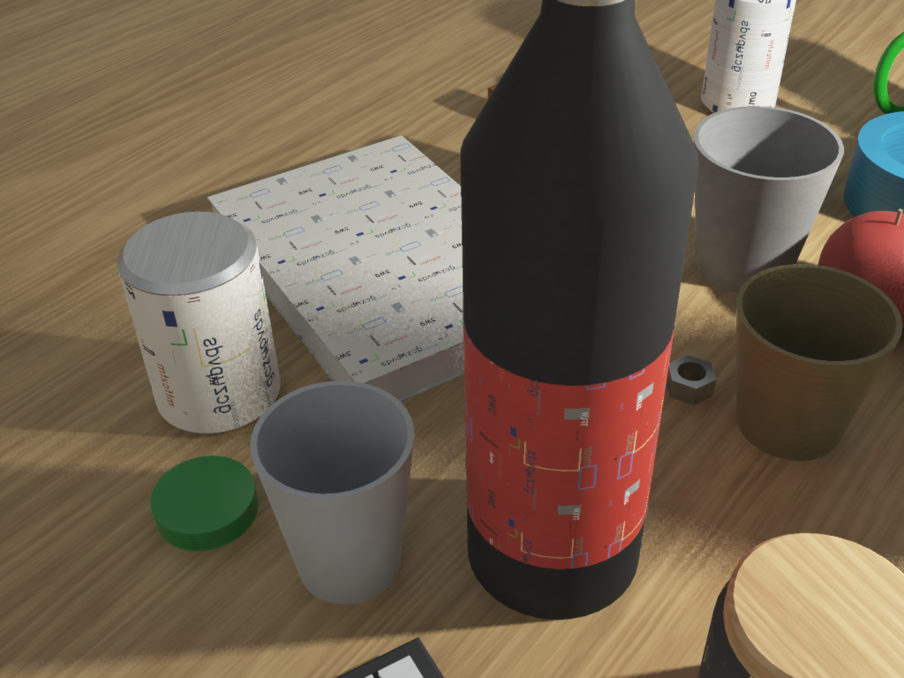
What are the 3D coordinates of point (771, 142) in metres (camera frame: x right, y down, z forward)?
(0.213, -0.131, 0.701)

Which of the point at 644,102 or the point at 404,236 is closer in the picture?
the point at 644,102

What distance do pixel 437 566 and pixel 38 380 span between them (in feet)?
0.940

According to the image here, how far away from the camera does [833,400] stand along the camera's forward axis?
0.542m

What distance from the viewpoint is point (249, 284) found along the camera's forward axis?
1.839 feet

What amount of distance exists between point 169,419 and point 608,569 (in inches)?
10.61

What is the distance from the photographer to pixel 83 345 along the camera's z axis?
671 millimetres

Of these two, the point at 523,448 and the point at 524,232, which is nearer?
the point at 524,232

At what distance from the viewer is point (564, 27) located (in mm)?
345

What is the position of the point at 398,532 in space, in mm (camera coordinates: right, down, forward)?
(-26, 93, 501)

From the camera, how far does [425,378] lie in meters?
0.628

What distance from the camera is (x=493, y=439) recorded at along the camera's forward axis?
446 mm

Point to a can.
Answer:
[201, 320]

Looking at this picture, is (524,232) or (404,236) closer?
(524,232)

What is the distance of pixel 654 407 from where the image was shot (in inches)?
17.32

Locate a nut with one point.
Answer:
(694, 372)

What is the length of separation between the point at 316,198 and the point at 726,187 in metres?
0.285

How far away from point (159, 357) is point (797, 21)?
0.737 metres

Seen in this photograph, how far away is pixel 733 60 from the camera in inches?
32.93
